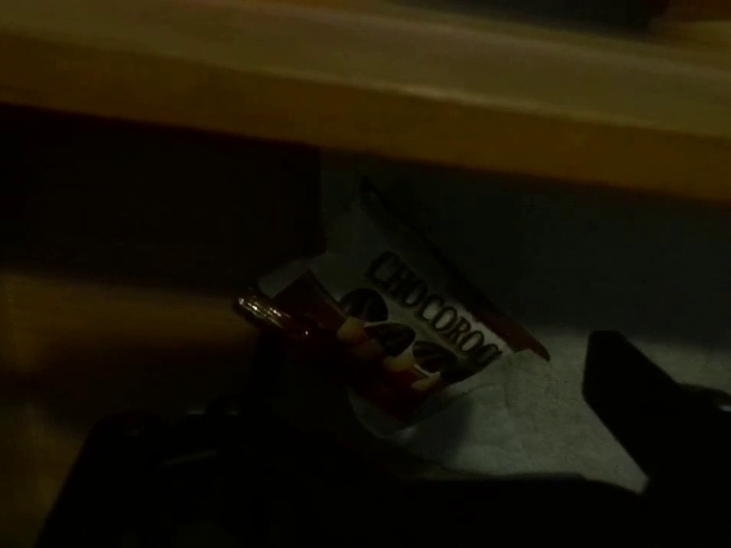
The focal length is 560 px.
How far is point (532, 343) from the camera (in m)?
0.244
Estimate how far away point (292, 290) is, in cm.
23.5
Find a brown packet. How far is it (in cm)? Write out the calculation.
Position in the image: (376, 297)
Opposite edges: (345, 381), (451, 266)
Span in pixels = sqrt((451 - 345)^2 + (381 - 266)^2) = 156 px
Real span ≈ 7.0 cm
Distance from the camera = focal length * real span / span in pixels = 560 * 7.0 / 156 = 25.1 cm
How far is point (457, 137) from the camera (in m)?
0.084
